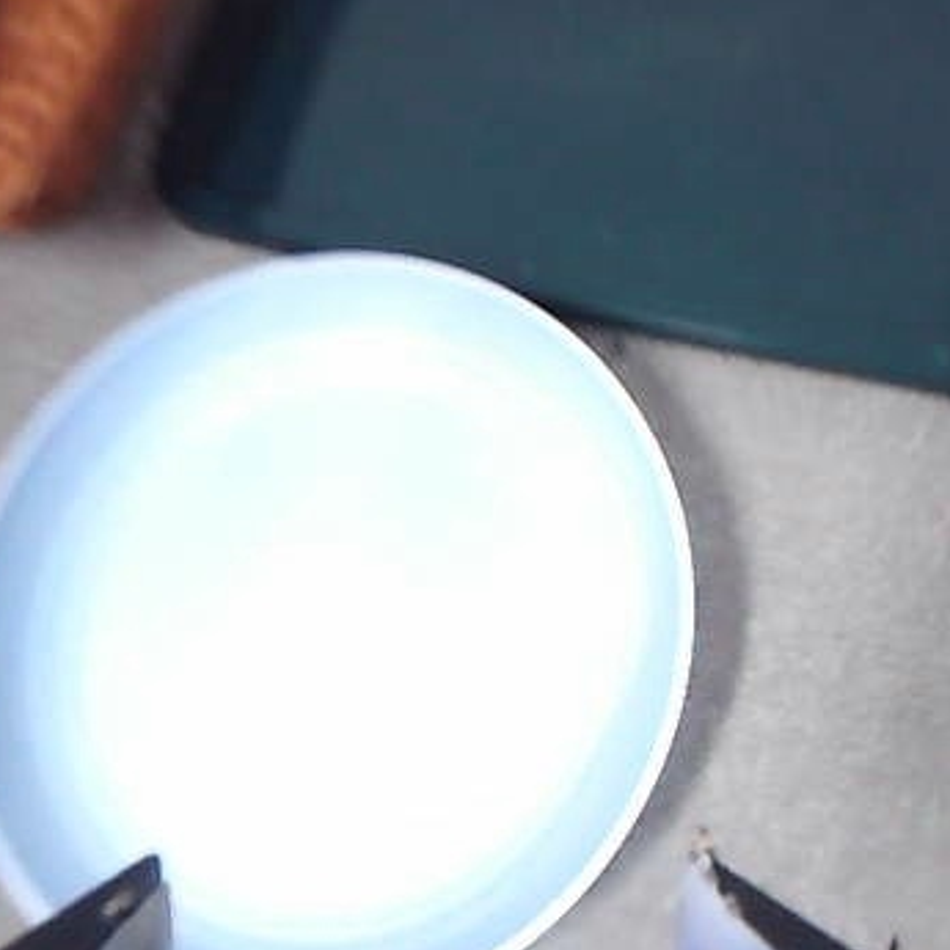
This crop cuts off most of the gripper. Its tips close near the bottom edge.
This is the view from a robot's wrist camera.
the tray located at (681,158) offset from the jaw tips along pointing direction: 25.2 cm
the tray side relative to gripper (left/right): right
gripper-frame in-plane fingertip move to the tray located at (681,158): right 6.7 cm; up 7.4 cm
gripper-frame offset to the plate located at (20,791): left 11.3 cm; down 8.9 cm; forward 20.3 cm
